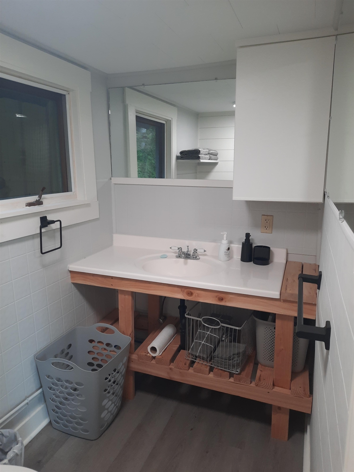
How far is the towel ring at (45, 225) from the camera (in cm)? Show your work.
Edge pixels: (44, 215), (45, 254)
Physical span ~ 20.6 cm
Span in pixels = sqrt((45 - 44)**2 + (254 - 215)**2) = 39 px
Focal length ~ 340 px
Distance = focal length * physical span / span in pixels = 340 * 20.6 / 39 = 179.6 cm
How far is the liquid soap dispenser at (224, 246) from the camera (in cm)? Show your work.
Edge pixels: (224, 232), (224, 261)
Physical span ~ 18.8 cm
Span in pixels = 261 - 232 = 29 px
Distance = focal length * physical span / span in pixels = 340 * 18.8 / 29 = 220.4 cm
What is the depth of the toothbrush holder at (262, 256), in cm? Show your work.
Edge pixels: (261, 245), (261, 265)
Physical span ~ 12.5 cm
Span in pixels = 265 - 245 = 20 px
Distance = focal length * physical span / span in pixels = 340 * 12.5 / 20 = 212.5 cm
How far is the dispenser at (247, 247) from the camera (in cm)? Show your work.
Edge pixels: (247, 232), (246, 262)
Physical span ~ 18.8 cm
Span in pixels = sqrt((247 - 246)**2 + (262 - 232)**2) = 30 px
Distance = focal length * physical span / span in pixels = 340 * 18.8 / 30 = 213.1 cm
